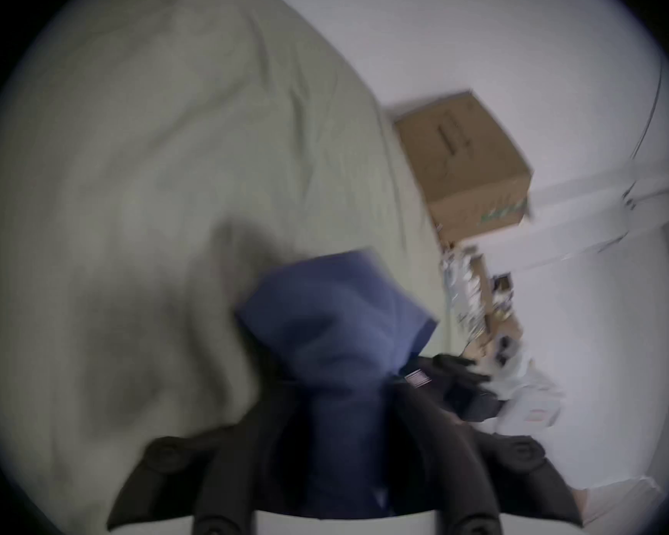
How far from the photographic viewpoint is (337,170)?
267 millimetres

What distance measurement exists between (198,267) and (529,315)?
324.4cm

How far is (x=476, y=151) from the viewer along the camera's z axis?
726 millimetres

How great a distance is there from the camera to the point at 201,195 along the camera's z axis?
10.7 centimetres

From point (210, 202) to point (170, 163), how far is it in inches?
1.36

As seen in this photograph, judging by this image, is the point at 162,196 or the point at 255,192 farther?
the point at 255,192

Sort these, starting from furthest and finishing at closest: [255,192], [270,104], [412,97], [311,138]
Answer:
[412,97] > [311,138] > [270,104] > [255,192]

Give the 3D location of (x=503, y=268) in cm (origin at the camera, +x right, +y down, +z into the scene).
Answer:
(226.3, -1.5, 237.5)

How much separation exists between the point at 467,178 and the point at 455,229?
36.2cm

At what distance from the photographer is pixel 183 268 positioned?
0.298 feet

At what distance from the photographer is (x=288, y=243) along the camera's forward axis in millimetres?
162

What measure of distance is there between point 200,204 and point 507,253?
10.885ft

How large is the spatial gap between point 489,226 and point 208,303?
1310 millimetres

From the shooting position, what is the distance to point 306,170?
207 mm

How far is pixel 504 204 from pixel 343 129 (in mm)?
891

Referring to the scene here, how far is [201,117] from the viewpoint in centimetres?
11.1

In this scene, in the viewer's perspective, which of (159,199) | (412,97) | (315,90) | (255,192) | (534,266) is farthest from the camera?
(534,266)

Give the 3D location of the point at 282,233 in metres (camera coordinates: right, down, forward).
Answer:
(-0.039, -0.025, 0.159)

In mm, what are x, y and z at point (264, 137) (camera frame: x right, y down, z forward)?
(-61, -113, 164)

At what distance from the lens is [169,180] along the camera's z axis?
3.57 inches

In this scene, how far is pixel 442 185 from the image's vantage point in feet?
2.607

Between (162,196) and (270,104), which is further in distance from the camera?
(270,104)

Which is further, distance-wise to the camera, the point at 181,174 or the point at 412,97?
the point at 412,97
